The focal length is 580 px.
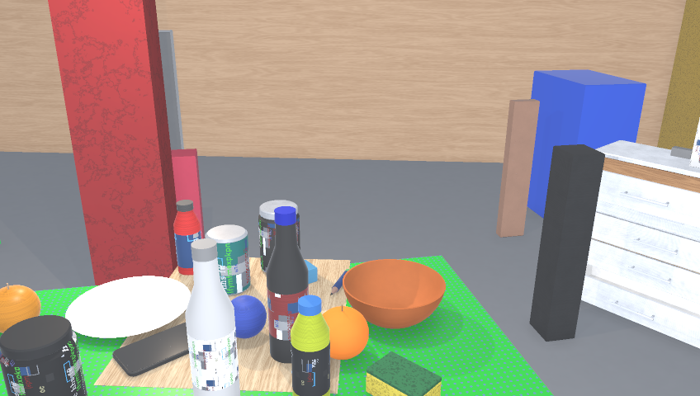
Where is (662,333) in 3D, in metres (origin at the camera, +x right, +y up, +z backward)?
(1.237, -0.537, -2.284)

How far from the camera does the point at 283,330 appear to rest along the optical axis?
82.9 cm

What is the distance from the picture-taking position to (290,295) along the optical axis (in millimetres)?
810

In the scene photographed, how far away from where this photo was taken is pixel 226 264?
1.004m

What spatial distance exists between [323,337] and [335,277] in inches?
14.36

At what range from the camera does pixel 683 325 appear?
2.207m

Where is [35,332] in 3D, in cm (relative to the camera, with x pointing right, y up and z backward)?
(-38.0, -16.3, -69.6)

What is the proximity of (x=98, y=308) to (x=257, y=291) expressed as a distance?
269mm

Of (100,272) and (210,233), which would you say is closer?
(210,233)

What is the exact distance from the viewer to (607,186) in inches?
86.00

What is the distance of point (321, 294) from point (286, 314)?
0.220 m

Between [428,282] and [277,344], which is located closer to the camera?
[277,344]

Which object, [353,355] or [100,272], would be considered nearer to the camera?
[353,355]

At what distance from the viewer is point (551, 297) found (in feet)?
7.099

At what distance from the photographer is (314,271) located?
1.072 meters

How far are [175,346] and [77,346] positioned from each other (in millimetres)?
176

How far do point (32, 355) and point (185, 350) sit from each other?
23.5 centimetres

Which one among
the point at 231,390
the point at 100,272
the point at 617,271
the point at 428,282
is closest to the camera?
the point at 231,390

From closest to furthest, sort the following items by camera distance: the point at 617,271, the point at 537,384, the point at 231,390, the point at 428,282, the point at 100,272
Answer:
the point at 231,390 < the point at 537,384 < the point at 428,282 < the point at 100,272 < the point at 617,271

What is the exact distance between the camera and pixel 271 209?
1.067 m

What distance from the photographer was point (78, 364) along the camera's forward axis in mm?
719

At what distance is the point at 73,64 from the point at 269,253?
1.313 metres

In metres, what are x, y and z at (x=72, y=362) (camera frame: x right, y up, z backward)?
(-0.339, -0.201, -0.705)
